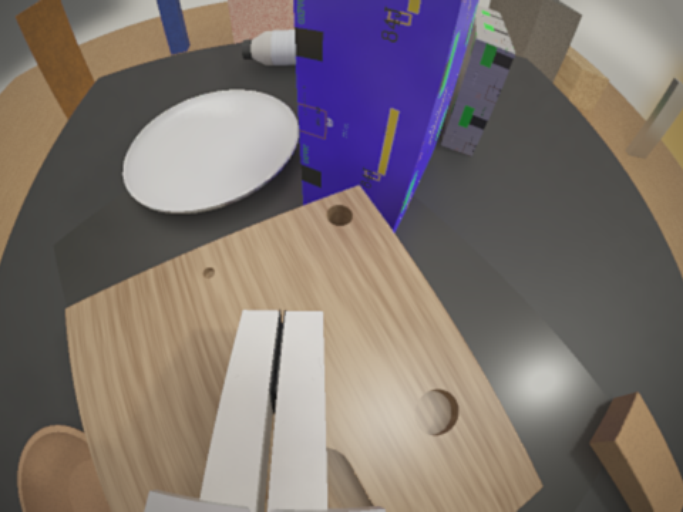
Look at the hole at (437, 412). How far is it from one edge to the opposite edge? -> 0.019 metres.
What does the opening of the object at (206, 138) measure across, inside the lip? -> 0.172 metres.
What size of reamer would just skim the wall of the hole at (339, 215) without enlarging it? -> 0.013 metres.
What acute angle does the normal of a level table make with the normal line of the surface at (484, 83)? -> 90 degrees.
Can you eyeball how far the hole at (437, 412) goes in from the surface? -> 0.008 metres.
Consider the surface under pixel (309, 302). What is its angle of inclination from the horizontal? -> 0 degrees.
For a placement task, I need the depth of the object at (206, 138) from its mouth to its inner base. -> 0.013 metres.
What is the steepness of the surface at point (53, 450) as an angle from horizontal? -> 61 degrees.
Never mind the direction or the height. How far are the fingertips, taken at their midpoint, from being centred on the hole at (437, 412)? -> 0.065 metres.
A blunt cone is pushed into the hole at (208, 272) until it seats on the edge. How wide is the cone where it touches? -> 0.006 metres.
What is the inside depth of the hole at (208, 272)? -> 0.004 metres.
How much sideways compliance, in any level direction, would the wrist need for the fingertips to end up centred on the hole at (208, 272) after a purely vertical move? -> 0.046 metres.
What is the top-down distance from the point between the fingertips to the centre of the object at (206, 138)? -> 0.221 metres.
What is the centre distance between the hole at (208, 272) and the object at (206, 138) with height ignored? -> 0.181 metres.
